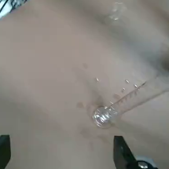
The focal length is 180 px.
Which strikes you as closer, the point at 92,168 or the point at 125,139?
the point at 92,168

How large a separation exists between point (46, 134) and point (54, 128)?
2.6 cm

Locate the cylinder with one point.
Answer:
[126, 99]

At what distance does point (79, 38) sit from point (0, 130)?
0.36 m

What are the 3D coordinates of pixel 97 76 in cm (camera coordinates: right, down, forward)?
(3.8, -2.3, 53.1)

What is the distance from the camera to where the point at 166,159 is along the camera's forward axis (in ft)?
1.62

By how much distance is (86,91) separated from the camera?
19.68 inches

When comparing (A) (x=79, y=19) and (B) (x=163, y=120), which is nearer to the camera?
(B) (x=163, y=120)

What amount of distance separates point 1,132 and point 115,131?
285 mm

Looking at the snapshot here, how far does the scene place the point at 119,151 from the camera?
0.12m

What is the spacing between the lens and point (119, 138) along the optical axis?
13.4 centimetres

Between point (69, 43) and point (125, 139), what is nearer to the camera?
point (125, 139)

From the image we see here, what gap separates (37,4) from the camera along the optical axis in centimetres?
57.3

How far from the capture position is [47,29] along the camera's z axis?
54.4 cm

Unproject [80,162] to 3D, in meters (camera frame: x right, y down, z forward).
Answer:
(-0.009, 0.184, 0.419)

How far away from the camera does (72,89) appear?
48.8 centimetres

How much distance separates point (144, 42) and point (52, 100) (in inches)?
16.12

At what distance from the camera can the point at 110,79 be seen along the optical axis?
54.3cm
